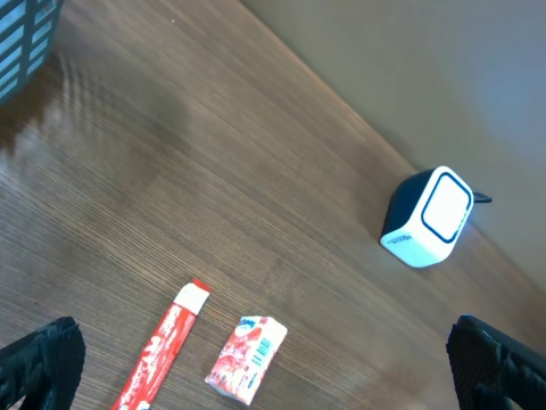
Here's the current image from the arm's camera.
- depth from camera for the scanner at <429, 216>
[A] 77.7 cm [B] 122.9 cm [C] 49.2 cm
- [C]
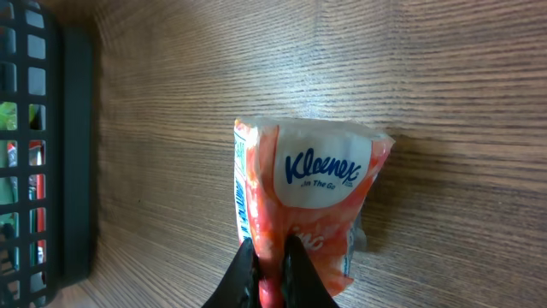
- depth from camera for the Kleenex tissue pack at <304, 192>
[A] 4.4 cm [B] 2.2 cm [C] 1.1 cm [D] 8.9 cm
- [D]
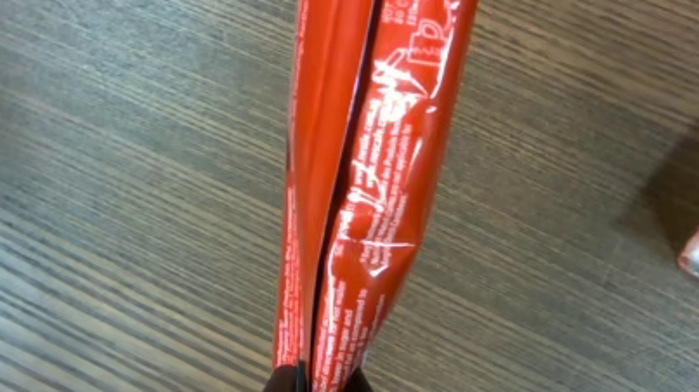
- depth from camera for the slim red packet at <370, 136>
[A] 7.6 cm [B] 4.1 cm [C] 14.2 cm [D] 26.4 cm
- [A]
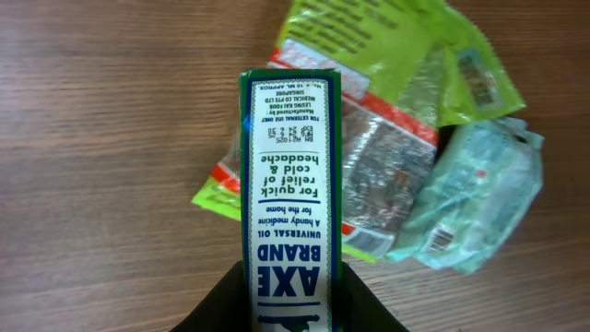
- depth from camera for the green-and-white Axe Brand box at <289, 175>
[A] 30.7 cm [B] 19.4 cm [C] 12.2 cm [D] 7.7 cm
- [D]
